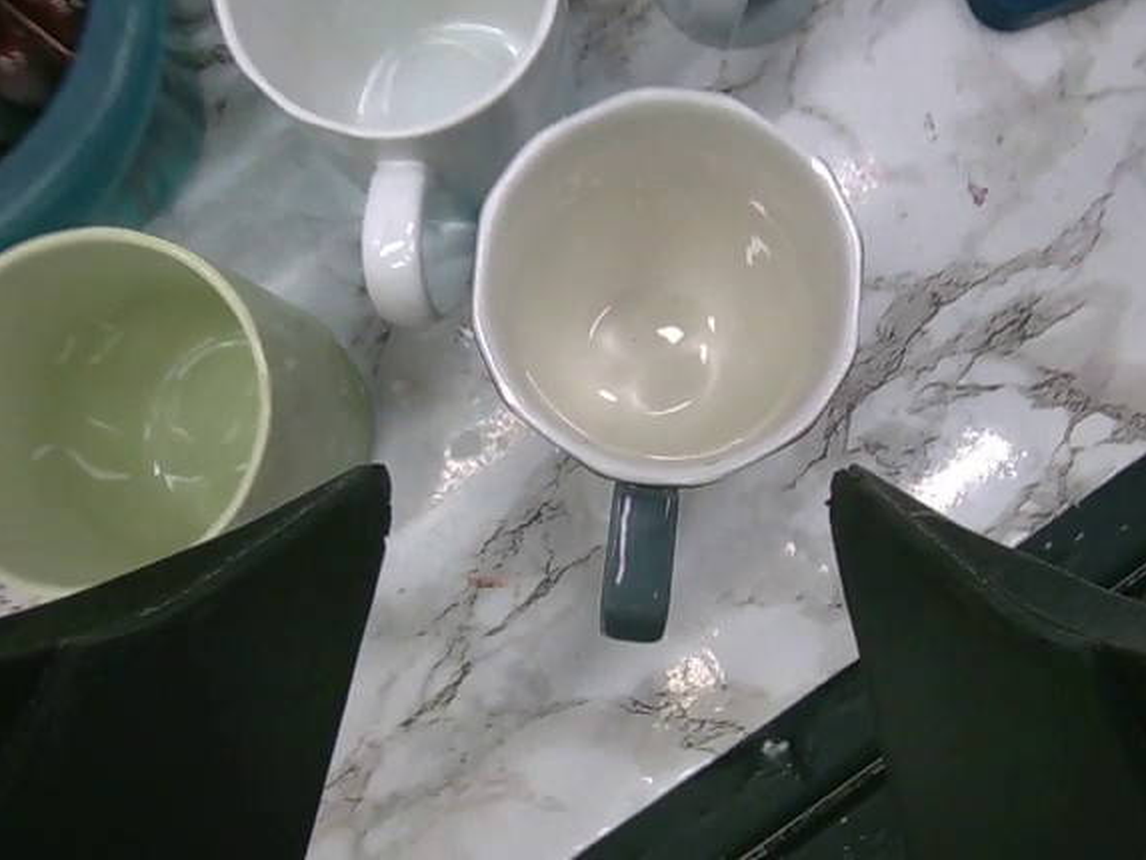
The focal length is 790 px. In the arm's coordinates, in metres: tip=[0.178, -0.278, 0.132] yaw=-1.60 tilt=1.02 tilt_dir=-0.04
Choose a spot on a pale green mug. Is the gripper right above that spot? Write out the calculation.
Pale green mug: pixel (177, 401)
Going straight down, the gripper lands at: (608, 489)
Offset right in the picture ≈ -0.151 m
Offset up in the picture ≈ 0.032 m
Picture right, in the arm's axes = (cos(yaw), sin(yaw)) = (cos(-1.60), sin(-1.60)) = (-0.029, -1.000)
Picture up, in the arm's axes = (-sin(yaw), cos(yaw)) = (1.000, -0.029)
Move = offset right * picture right + offset up * picture up = -0.151 * (-0.029, -1.000) + 0.032 * (1.000, -0.029) = (0.036, 0.150) m
New position = tip + move = (0.178, -0.278) + (0.036, 0.150) = (0.214, -0.128) m
Distance to move = sqrt(0.036^2 + 0.150^2) = 0.154 m
Lined up (within 0.02 m)? 0.154 >= 0.02, so no
